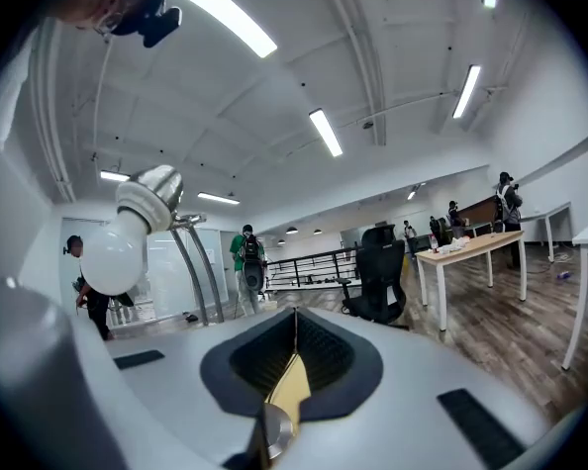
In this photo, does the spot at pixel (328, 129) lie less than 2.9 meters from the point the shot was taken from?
yes

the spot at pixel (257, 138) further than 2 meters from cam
yes

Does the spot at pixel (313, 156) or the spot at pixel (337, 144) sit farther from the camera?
That's the spot at pixel (313, 156).

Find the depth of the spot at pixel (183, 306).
Somewhere near 3.21 meters.

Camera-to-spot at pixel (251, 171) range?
I'd say 4.19 meters.

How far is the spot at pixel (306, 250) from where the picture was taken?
That's 6.31 meters.

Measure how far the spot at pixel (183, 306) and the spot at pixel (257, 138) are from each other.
I'd say 4.61 meters.

